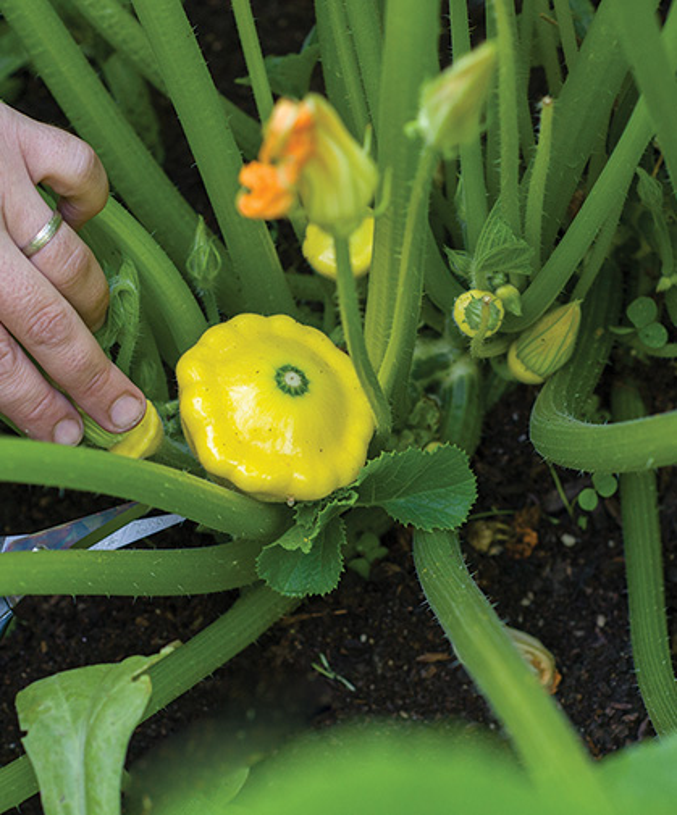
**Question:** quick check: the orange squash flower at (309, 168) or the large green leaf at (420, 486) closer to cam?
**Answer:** the orange squash flower

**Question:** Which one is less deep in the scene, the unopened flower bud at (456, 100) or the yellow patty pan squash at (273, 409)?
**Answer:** the unopened flower bud

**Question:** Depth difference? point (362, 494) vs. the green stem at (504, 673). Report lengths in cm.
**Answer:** 17.5 cm

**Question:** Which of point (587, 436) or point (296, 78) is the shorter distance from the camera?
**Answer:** point (587, 436)

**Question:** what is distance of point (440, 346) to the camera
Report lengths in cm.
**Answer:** 98.1 cm

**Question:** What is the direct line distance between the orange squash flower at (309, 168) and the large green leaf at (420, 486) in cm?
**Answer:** 29.1 cm

